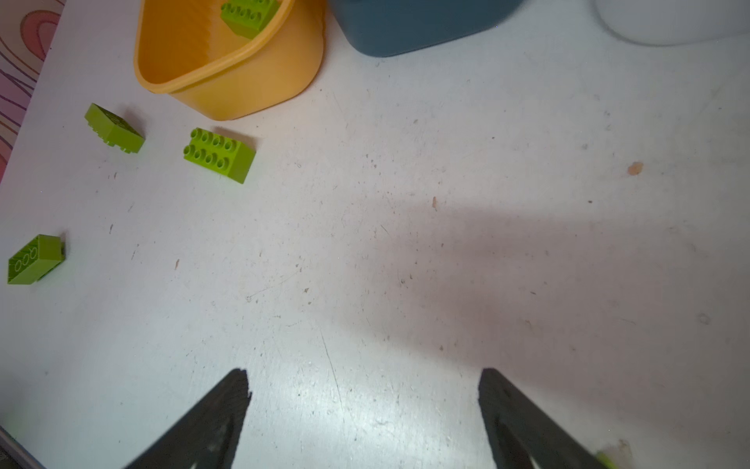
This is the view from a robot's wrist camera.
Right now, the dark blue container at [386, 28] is 8.0 inches from the gripper tips.
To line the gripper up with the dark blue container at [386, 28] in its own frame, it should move 0.9 inches to the right and 4.9 inches up.
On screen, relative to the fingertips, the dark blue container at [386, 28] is higher.
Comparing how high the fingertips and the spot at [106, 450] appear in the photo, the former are higher.
